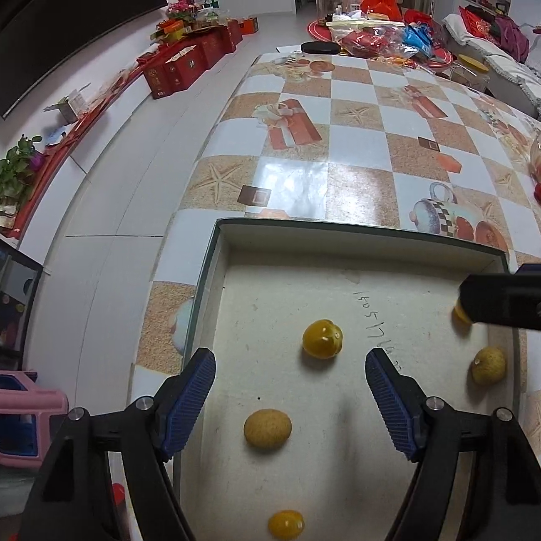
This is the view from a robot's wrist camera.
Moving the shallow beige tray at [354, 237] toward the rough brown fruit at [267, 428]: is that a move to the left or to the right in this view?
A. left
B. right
A
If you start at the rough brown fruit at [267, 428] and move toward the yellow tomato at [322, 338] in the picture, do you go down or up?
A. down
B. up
B
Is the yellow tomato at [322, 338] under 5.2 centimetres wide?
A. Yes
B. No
A
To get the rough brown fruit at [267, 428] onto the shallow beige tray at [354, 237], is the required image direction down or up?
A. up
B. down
A
